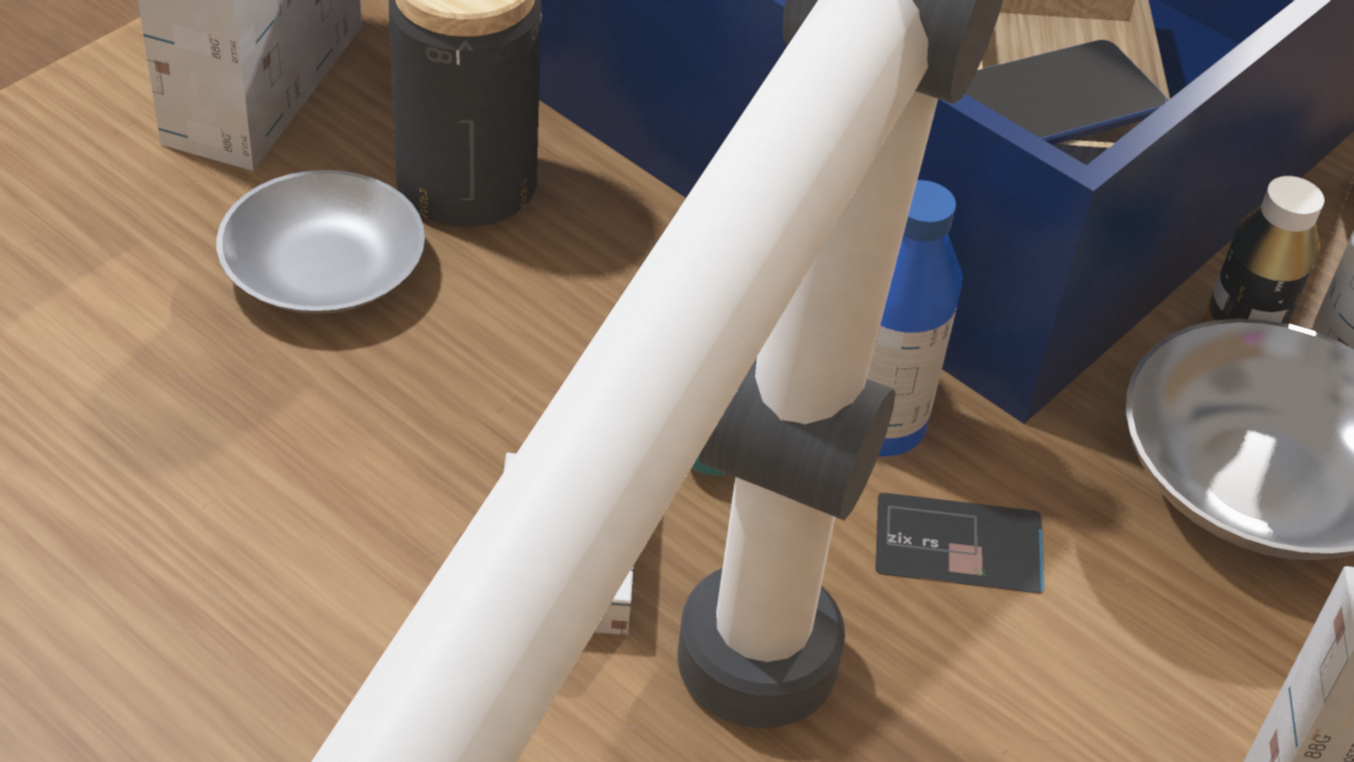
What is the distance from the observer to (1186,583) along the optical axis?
1011 mm

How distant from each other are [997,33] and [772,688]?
0.567m

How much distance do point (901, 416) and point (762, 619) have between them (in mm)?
183

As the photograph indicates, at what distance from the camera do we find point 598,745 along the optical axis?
0.921 metres

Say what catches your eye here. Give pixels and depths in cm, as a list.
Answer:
- phone [1069, 91]: 119.6 cm
- bottle [1270, 255]: 107.2 cm

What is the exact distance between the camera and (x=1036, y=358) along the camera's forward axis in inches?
41.12

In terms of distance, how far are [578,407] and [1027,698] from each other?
0.463m

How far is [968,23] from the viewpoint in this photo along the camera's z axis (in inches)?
26.58

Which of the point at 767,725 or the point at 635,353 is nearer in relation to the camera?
the point at 635,353

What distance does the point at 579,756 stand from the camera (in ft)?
3.004

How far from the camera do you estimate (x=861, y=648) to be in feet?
3.178

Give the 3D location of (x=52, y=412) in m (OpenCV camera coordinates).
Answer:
(-0.328, 0.017, 1.036)

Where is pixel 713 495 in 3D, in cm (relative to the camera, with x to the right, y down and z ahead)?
(1.9, 6.0, 102.9)

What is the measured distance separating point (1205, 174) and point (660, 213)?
31.4 centimetres

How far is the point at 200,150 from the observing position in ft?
3.860

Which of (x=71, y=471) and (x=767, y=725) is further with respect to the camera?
(x=71, y=471)

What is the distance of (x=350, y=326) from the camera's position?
109.4cm

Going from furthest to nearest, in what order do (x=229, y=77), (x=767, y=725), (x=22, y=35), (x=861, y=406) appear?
(x=22, y=35) → (x=229, y=77) → (x=767, y=725) → (x=861, y=406)
